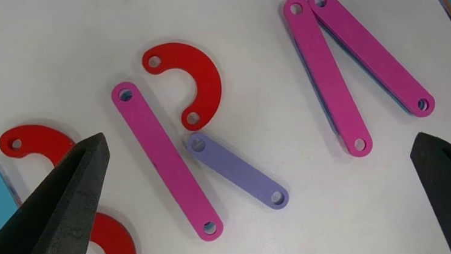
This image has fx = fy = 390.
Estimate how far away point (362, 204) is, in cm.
30.5
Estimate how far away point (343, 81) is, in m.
0.294
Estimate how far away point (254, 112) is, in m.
0.299
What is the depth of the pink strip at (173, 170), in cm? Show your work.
Physical span ≈ 13.1 cm
Edges: (118, 84), (216, 238)
Span in the image = √((216 − 118)² + (238 − 84)²) = 183 px
Depth = focal length × physical span ÷ span in the image = 390 × 13.1 ÷ 183 = 27.9 cm
